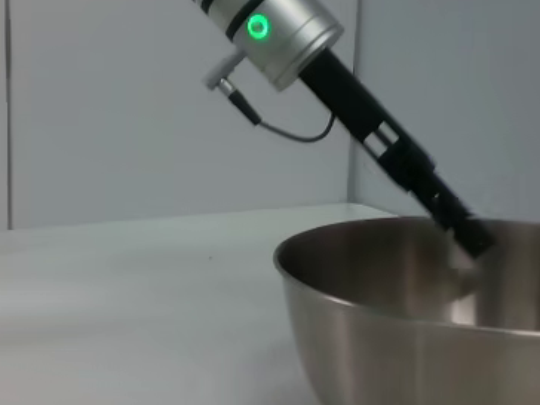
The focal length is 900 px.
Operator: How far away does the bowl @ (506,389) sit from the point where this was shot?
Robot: I'd say 363mm.
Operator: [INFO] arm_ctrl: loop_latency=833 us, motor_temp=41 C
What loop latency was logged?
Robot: The logged loop latency was 833 us.
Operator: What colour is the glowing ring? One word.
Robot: Green
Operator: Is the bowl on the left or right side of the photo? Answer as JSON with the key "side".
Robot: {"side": "right"}
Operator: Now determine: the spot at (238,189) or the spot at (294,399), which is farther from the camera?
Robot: The spot at (238,189) is farther.
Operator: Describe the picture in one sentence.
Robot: A silver and black robot arm with a glowing green ring reaches toward a metal bowl on a white tabletop.
